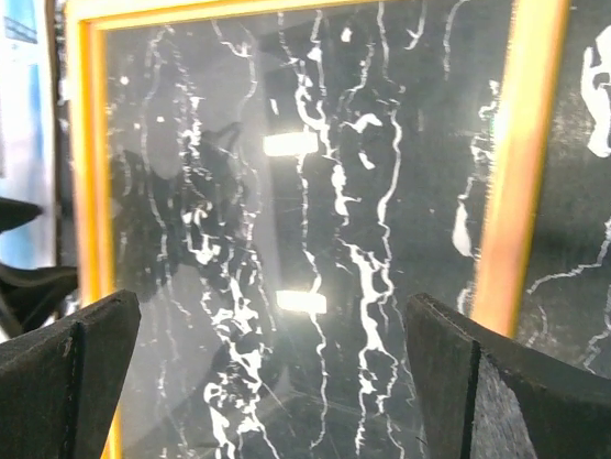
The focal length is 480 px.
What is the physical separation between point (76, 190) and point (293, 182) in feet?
0.672

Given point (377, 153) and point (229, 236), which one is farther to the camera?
point (229, 236)

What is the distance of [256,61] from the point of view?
294mm

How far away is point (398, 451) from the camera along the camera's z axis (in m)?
0.278

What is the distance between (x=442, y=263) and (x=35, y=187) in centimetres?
38.5

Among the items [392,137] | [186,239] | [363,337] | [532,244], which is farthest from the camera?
[186,239]

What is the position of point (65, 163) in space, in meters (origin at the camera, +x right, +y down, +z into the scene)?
(-0.213, -0.058, 0.416)

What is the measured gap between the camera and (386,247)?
265 millimetres

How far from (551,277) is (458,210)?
52 mm

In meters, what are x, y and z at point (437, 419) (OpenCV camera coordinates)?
(0.033, 0.047, 0.117)

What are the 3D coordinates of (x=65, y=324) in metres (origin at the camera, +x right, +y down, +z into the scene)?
(-0.056, 0.022, 0.108)

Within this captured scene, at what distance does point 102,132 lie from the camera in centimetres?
38.2

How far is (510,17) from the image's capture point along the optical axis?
21.7 cm

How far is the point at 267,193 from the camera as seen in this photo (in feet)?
0.996

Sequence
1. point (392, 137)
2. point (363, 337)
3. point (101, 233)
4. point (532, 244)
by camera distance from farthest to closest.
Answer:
1. point (101, 233)
2. point (363, 337)
3. point (392, 137)
4. point (532, 244)

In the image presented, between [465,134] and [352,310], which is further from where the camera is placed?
[352,310]

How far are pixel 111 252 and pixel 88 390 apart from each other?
0.312 metres

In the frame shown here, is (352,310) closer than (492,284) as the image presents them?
No

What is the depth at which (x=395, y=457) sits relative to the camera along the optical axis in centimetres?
28.0

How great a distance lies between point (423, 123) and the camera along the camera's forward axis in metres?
0.245

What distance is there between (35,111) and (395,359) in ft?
1.246

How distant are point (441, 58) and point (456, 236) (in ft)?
0.286

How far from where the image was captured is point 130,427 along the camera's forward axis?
1.393 ft
